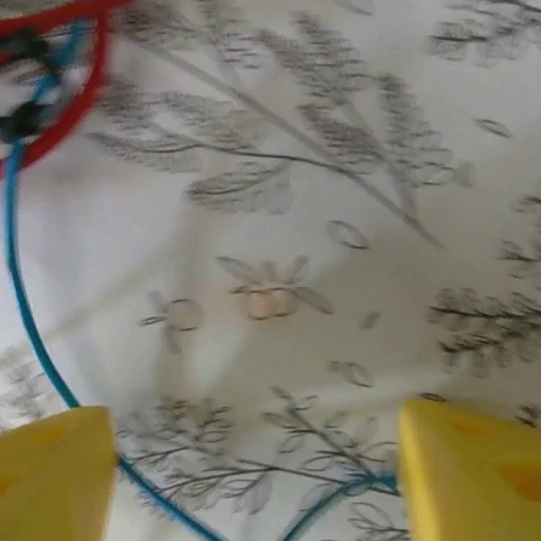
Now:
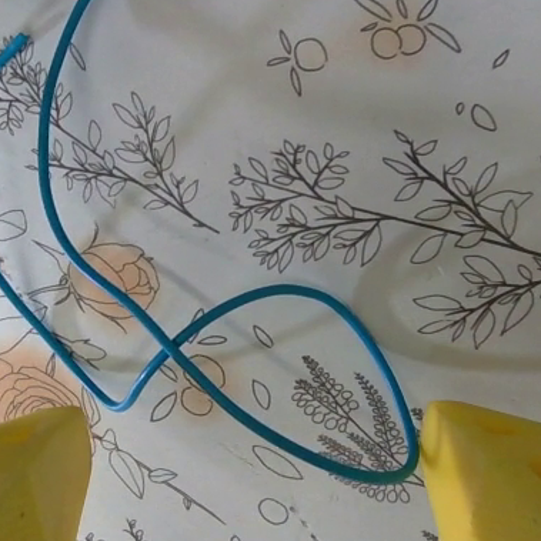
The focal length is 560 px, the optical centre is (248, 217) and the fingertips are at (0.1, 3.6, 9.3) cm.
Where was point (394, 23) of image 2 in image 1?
[265, 286]
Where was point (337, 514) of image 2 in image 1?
out of view
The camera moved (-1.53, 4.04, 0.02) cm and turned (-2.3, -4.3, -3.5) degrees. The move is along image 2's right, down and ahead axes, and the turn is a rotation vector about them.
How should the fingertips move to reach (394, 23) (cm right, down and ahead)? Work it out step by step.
Same point in image 1: (265, 286)
Lens distortion: small
With the camera's turn undone = (265, 286) rotated by (2.3, 4.3, 3.5) degrees = (303, 266)
Disparity in y = 266 − 23 = 243 px
Pixels from centre = 266 − 217 = 49 px
Depth = (focal length × move down − pixels from centre × move ahead) ÷ disparity = (560 × 4.04 − 49 × 0.02) ÷ 243 = (2262.4 − 0.98) ÷ 243 = 2261.42 ÷ 243 = 9.3 cm
Right of the camera = (x − centre x) × depth ÷ focal length = (394 − 248) × 9.3 ÷ 560 = 2.4 cm
Down from the camera = (y − centre y) × depth ÷ focal length = (23 − 217) × 9.3 ÷ 560 = -3.2 cm
Offset = (right, down, depth) − fingertips = (2.4, -3.2, 9.3) − (0.1, 3.6, 9.3) = (2.3, -6.8, 0.0) cm
Between the fingers? no
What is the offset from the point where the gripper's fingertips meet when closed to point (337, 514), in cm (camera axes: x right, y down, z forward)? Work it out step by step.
Same point in image 1: out of view, so can't triangulate
Depth by eye ≈ 11.1 cm
Right of the camera = (x − centre x) × depth ÷ focal length = (337 − 248) × 11.1 ÷ 560 = 1.8 cm
Down from the camera = (y − centre y) × depth ÷ focal length = (514 − 217) × 11.1 ÷ 560 = 5.9 cm
Offset = (right, down, depth) − fingertips = (1.8, 5.9, 11.1) − (0.1, 3.6, 9.3) = (1.7, 2.3, 1.8) cm
Between the fingers? no
